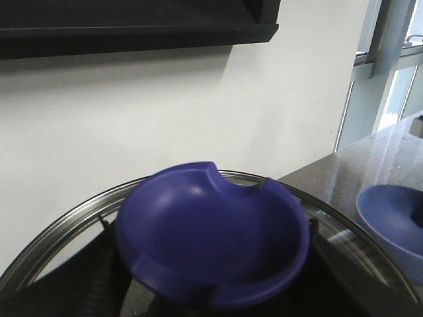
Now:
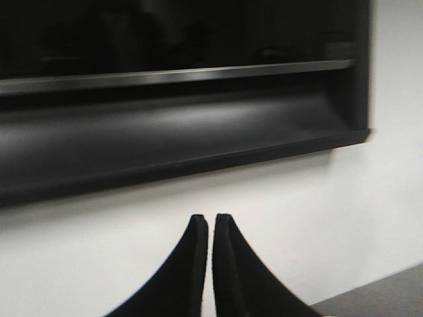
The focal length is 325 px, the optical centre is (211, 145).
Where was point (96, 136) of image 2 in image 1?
out of view
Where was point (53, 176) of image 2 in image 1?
out of view
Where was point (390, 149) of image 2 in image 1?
[286, 57]
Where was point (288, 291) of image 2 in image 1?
on the gripper
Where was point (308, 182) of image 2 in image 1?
[201, 88]
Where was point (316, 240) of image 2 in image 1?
[204, 155]
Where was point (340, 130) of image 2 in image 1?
[244, 21]
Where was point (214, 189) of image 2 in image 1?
[74, 89]
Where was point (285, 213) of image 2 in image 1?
[172, 125]
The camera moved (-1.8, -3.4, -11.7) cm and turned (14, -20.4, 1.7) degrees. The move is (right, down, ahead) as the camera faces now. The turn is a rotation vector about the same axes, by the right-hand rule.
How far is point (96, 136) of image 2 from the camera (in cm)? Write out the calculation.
In image 1: out of view, so can't triangulate
Depth ≈ 37.8 cm
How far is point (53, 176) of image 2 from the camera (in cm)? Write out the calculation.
In image 1: out of view, so can't triangulate
Depth ≈ 35.6 cm
